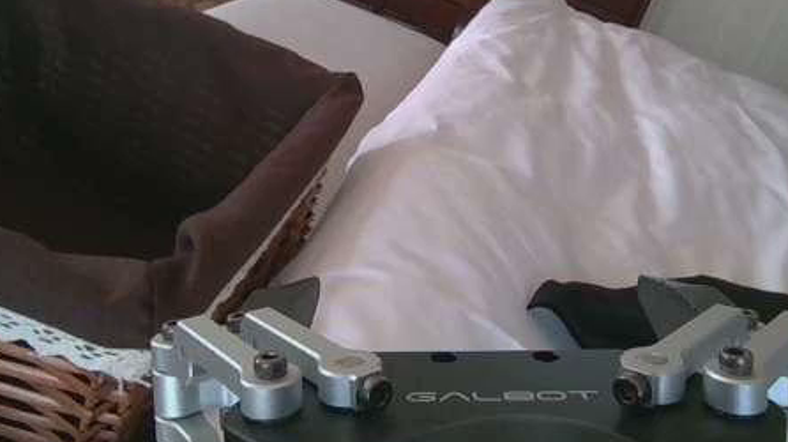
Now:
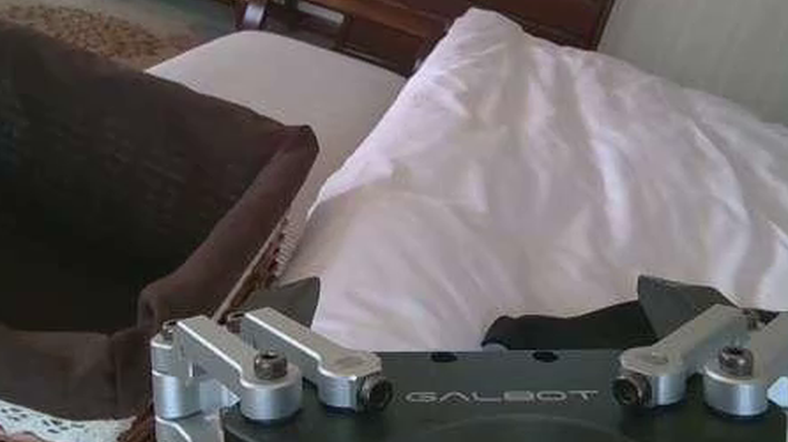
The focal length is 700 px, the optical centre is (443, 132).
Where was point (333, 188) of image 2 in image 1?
[374, 140]
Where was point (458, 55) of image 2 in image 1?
[502, 21]
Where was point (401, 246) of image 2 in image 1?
[447, 201]
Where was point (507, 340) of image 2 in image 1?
[554, 307]
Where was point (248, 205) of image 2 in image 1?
[291, 147]
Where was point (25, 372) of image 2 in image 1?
[60, 293]
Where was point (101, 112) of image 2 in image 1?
[144, 46]
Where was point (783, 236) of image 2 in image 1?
out of view
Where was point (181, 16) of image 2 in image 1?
out of view
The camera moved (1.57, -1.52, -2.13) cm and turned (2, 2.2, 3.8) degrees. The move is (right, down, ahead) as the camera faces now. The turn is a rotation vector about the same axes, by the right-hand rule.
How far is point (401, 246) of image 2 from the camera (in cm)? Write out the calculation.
In image 1: (447, 201)
Lens distortion: small
With the camera's turn undone = (447, 201) rotated by (-2, -2.2, -3.8) degrees = (425, 226)
Shift in x = 425 - 401 = 24 px
Pixels from centre = 425 - 443 = -18 px
Depth = (focal length * move right - pixels from centre * move ahead) / shift = (700 * 1.57 - (-18) * (-2.13)) / 24 = (1099 - 38.34) / 24 = 1060.66 / 24 = 44.2 cm
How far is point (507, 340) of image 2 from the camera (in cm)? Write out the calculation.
In image 1: (554, 307)
Lens distortion: small
With the camera's turn undone = (554, 307) rotated by (-2, -2.2, -3.8) degrees = (540, 325)
Shift in x = 540 - 507 = 33 px
Pixels from centre = 540 - 443 = 97 px
Depth = (focal length * move right - pixels from centre * move ahead) / shift = (700 * 1.57 - 97 * (-2.13)) / 33 = (1099 - (-206.61)) / 33 = 1305.61 / 33 = 39.6 cm
